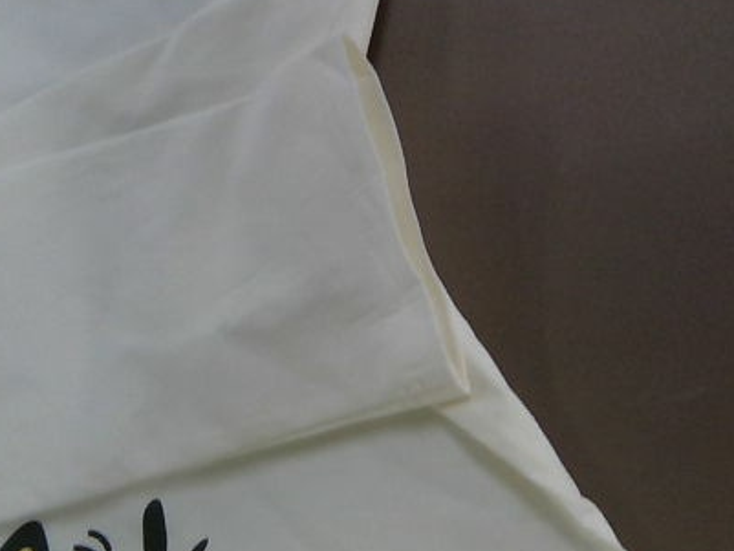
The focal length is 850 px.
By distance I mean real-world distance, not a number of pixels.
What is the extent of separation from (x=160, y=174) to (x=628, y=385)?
7.06 inches

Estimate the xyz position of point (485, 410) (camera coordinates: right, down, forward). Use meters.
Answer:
(0.039, 0.045, 0.279)

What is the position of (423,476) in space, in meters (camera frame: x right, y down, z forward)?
(0.019, 0.067, 0.283)

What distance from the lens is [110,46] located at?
319 millimetres

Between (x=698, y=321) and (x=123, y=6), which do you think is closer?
(x=698, y=321)

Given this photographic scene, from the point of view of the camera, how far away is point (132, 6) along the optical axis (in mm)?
319

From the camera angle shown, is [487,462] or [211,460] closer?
[487,462]

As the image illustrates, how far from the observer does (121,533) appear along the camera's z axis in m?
0.307

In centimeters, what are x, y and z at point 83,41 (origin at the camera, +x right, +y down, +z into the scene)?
(-10.9, -9.0, 32.3)

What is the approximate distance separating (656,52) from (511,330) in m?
0.104

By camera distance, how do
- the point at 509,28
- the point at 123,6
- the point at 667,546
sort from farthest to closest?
the point at 123,6 → the point at 509,28 → the point at 667,546

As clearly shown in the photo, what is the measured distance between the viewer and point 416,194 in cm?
29.5

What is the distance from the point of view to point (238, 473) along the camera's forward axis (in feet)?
0.978

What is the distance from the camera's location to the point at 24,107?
0.327 metres

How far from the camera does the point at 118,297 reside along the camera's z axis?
0.311 meters

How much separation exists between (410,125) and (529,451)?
0.119m

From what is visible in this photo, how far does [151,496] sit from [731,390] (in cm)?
20.1

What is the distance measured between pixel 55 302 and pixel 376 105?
0.142 metres

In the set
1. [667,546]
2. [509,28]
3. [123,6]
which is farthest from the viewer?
[123,6]

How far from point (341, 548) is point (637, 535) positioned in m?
0.097

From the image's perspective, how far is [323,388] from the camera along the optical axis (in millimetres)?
292

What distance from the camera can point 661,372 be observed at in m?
0.273
